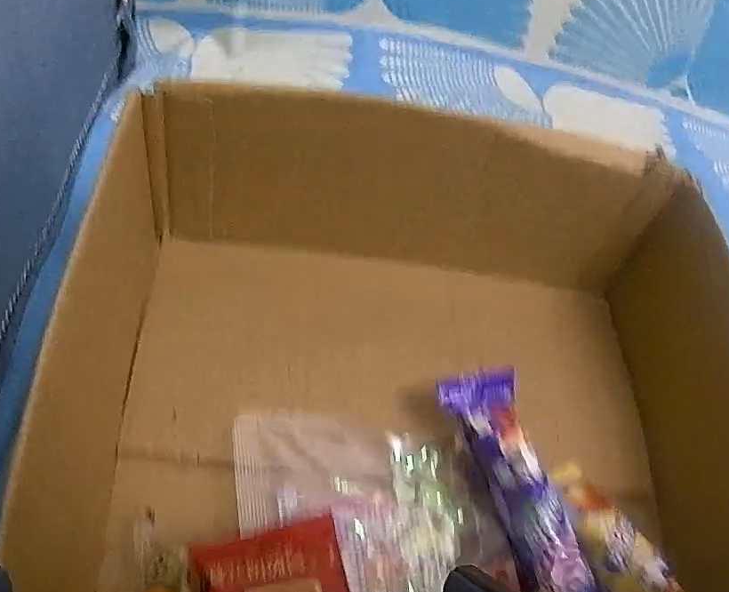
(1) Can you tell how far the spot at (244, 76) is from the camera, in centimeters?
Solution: 51.3 centimeters
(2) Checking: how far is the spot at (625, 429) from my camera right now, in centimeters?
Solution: 32.7 centimeters
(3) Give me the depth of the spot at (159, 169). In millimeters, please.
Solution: 311 millimeters
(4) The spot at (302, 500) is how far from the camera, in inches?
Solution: 9.8 inches
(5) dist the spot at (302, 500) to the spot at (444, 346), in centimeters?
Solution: 12.4 centimeters
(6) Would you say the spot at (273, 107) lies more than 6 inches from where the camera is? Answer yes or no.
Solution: yes
